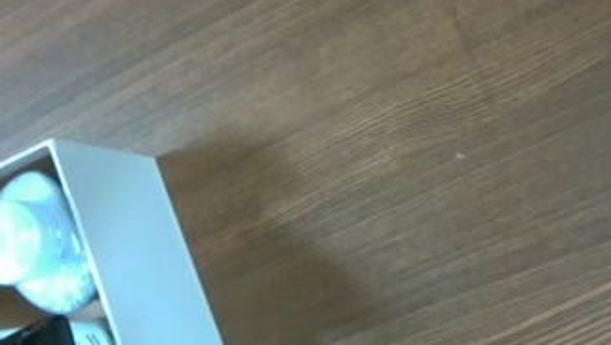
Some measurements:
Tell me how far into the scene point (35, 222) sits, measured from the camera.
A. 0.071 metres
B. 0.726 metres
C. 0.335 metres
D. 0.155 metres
C.
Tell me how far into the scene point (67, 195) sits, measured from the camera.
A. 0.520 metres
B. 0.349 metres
B.
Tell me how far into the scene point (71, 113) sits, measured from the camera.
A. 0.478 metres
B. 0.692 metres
A.
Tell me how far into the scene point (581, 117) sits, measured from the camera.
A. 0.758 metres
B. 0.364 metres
B.
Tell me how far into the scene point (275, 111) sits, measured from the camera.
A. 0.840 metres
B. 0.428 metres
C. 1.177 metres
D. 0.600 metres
B.
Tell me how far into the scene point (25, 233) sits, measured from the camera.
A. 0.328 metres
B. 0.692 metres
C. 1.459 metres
A.
